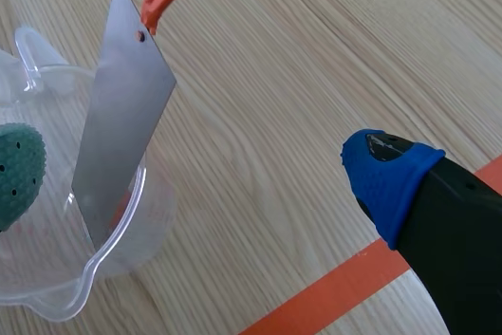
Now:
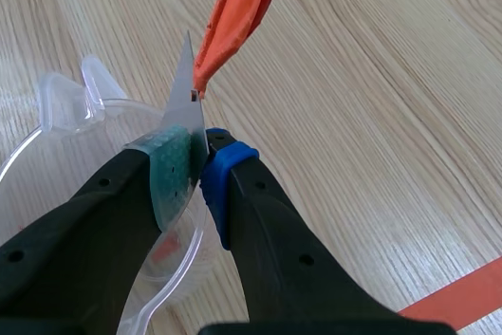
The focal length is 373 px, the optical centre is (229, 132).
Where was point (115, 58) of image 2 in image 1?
[66, 42]
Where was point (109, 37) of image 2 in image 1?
[60, 23]
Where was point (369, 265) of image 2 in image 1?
[328, 209]
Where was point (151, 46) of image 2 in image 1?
[101, 27]
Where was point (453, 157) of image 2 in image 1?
[402, 96]
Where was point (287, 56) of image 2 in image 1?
[233, 20]
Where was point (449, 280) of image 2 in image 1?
hidden
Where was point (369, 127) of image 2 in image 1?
[318, 78]
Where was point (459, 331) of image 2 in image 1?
hidden
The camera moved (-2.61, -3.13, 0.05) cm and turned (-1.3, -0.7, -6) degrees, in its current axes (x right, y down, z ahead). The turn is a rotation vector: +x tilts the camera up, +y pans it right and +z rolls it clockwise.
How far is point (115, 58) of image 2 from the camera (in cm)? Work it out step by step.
Same point in image 1: (66, 42)
Lens distortion: small
With the camera's turn undone = (66, 42) rotated by (1.3, 0.7, 6) degrees = (81, 17)
Disparity in y = 17 - 58 = -41 px
Pixels from centre = 17 - 132 = -115 px
Depth = (focal length * move down - pixels from centre * move ahead) / disparity = (373 * (-3.13) - (-115) * 0.05) / (-41) = (-1167.49 - (-5.75)) / (-41) = -1161.74 / (-41) = 28.3 cm
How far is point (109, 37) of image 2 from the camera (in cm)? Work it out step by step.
Same point in image 1: (60, 23)
Lens distortion: small
With the camera's turn undone = (60, 23) rotated by (1.3, 0.7, 6) degrees = (77, -3)
Disparity in y = -3 - 37 = -40 px
Pixels from centre = -3 - 132 = -135 px
Depth = (focal length * move down - pixels from centre * move ahead) / disparity = (373 * (-3.13) - (-135) * 0.05) / (-40) = (-1167.49 - (-6.75)) / (-40) = -1160.74 / (-40) = 29.0 cm
